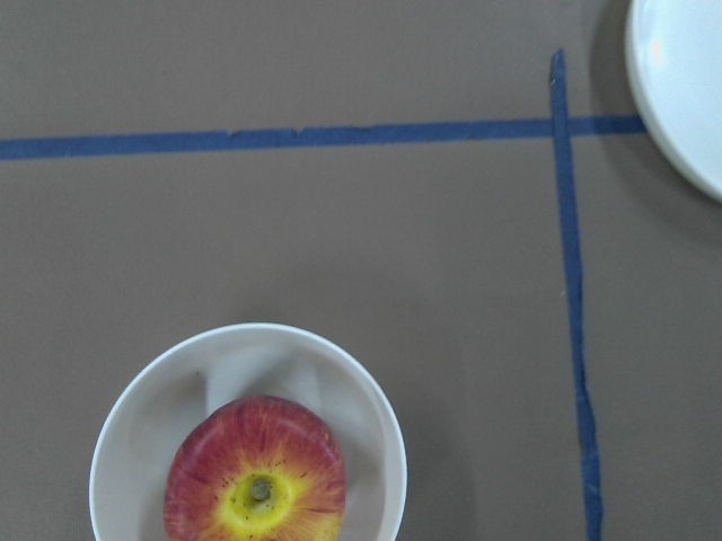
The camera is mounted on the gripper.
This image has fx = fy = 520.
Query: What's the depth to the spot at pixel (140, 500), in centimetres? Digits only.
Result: 21.6
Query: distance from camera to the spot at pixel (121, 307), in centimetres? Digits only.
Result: 24.6
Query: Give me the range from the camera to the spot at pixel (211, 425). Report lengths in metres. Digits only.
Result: 0.201
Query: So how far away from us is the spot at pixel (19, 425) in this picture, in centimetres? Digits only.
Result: 23.9
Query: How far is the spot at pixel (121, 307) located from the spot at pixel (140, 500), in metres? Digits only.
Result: 0.086
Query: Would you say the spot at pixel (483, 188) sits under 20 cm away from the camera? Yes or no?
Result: no
